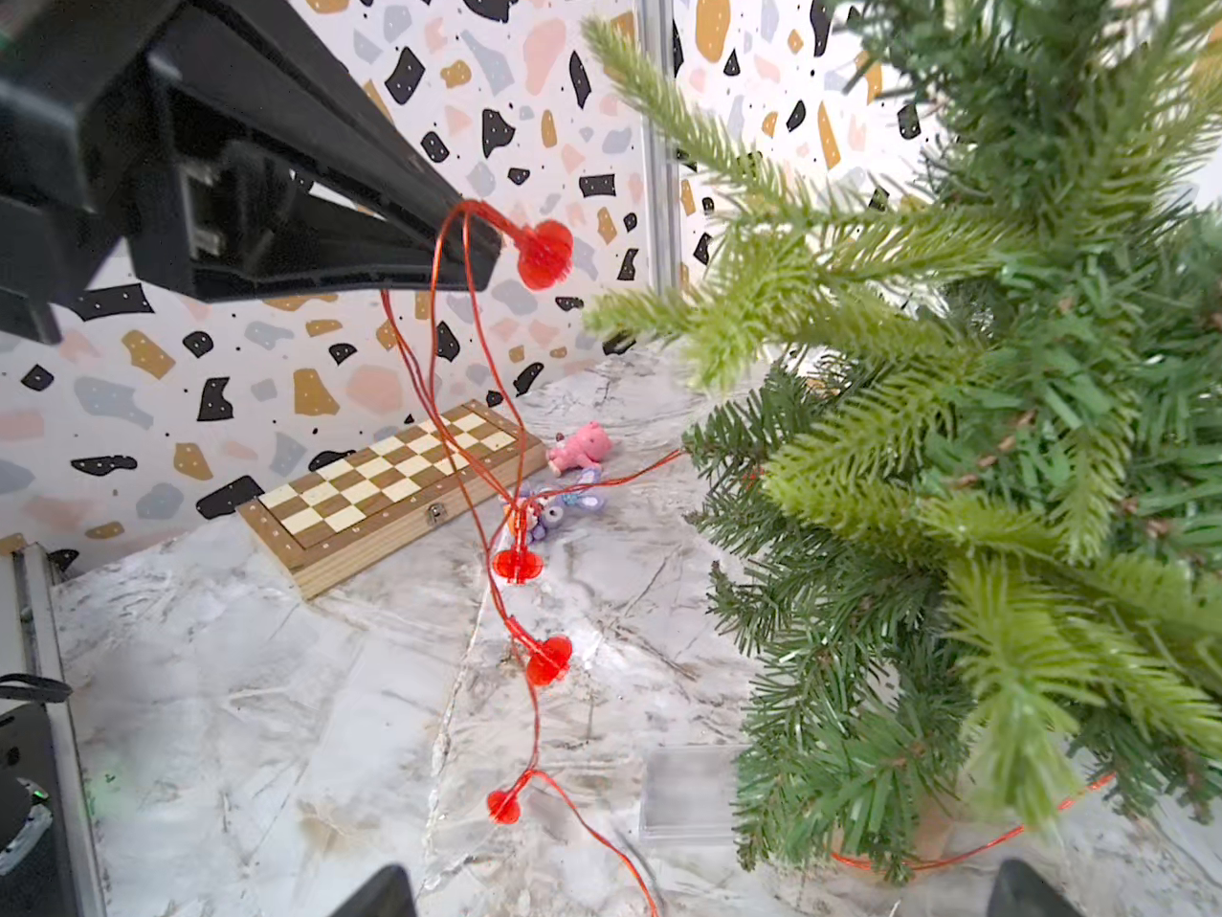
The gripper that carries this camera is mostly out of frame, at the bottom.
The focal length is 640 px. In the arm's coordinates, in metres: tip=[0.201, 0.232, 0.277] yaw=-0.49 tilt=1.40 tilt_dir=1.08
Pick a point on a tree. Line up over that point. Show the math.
Tree: at (1020, 503)
Spot straight below the gripper: below the image
Offset right in the image ≈ 0.071 m
Offset up in the image ≈ 0.077 m
Image right, in the arm's axes = (cos(yaw), sin(yaw)) = (cos(-0.49), sin(-0.49)) = (0.882, -0.471)
Image up, in the arm's axes = (-sin(yaw), cos(yaw)) = (0.471, 0.882)
Move = offset right × image right + offset up × image up = 0.071 × (0.882, -0.471) + 0.077 × (0.471, 0.882) = (0.099, 0.034) m
Goal = tip + move = (0.201, 0.232) + (0.099, 0.034) = (0.300, 0.266) m
Distance to move = √(0.099² + 0.034²) = 0.105 m
Already lined up (within 0.02 m)? 0.105 ≥ 0.02, so no
